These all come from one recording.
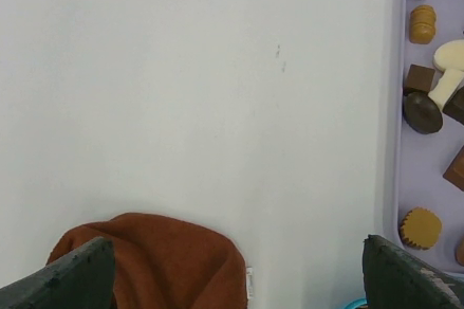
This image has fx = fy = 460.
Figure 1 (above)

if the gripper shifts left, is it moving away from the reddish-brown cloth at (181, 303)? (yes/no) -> no
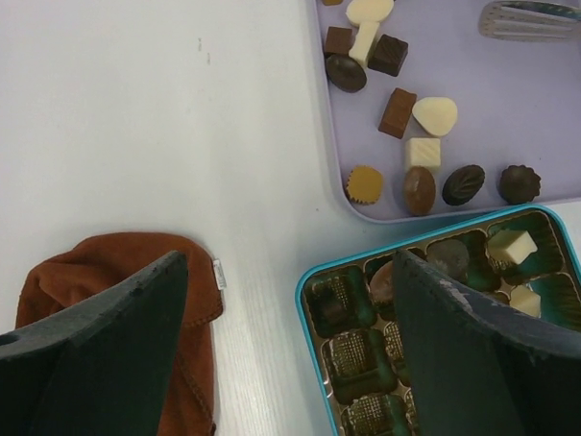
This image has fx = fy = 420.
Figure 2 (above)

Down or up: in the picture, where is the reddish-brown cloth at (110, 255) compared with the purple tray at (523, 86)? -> down
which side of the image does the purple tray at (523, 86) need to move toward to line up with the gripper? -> left
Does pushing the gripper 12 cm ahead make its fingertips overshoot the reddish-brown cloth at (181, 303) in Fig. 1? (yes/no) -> yes
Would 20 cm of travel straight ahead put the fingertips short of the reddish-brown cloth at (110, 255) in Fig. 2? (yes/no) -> no
